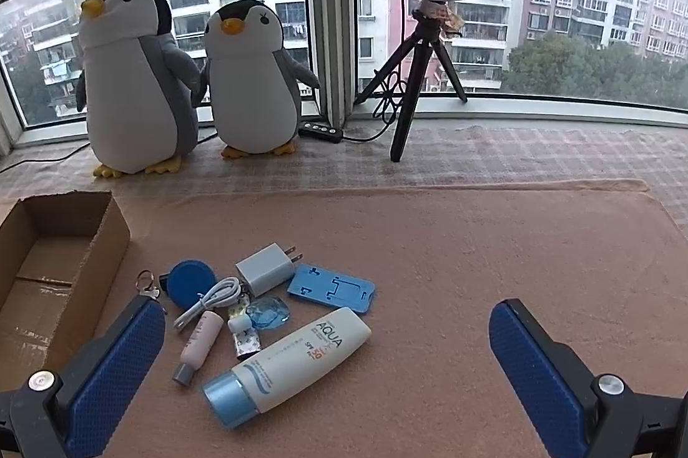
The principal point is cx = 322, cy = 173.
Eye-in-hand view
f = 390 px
> Express the location of the white charger plug relative to the camera as a 3D vector in centimetres, with the axes being x right, y down, z forward.
(-5.6, 7.5, 35.4)
> Camera-frame coordinates of the small pink bottle (x right, y down, z forward), in centimetres?
(-10.7, 13.1, 29.8)
> Where in 3D space is the sunscreen tube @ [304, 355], relative to the camera? Use the camera axes x right, y down, z forward and give the answer in centimetres.
(-1.7, 13.0, 27.9)
